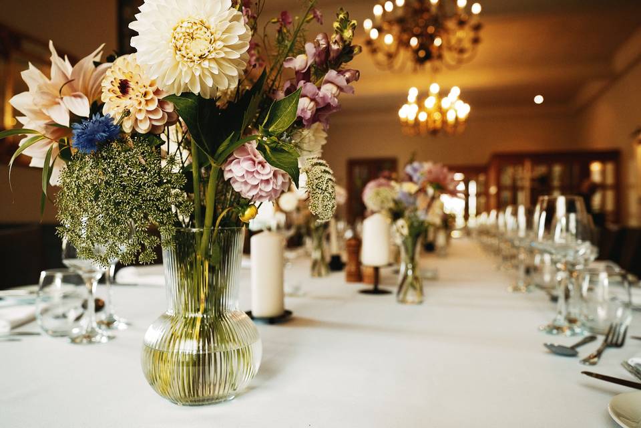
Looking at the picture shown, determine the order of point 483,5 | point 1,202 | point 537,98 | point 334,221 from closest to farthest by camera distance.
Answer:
1. point 334,221
2. point 1,202
3. point 483,5
4. point 537,98

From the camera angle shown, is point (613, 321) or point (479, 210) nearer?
point (613, 321)

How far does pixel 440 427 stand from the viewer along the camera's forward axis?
60cm

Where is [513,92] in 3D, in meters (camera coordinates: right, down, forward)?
(3.26, -2.05, 7.90)

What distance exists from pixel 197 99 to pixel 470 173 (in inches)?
374

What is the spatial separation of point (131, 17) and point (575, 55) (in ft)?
18.9

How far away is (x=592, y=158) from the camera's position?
754 centimetres

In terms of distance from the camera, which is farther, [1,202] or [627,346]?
[1,202]

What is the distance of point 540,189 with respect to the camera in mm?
8141

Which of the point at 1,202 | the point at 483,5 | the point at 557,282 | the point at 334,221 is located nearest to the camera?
the point at 557,282

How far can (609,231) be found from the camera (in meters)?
4.61

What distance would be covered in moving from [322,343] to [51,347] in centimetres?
55

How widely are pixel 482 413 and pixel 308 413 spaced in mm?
238

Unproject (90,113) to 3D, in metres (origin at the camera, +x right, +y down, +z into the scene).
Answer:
(-0.32, -0.14, 0.65)

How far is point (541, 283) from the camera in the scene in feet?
5.96

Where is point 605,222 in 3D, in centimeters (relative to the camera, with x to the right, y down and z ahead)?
(366, 11, 602)

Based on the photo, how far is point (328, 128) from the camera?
673mm

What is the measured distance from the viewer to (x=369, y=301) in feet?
4.83

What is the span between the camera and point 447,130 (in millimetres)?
5895

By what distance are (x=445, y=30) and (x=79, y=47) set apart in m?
3.14

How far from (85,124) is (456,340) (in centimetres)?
83

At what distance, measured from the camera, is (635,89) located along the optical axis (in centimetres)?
604

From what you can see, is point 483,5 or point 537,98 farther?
point 537,98
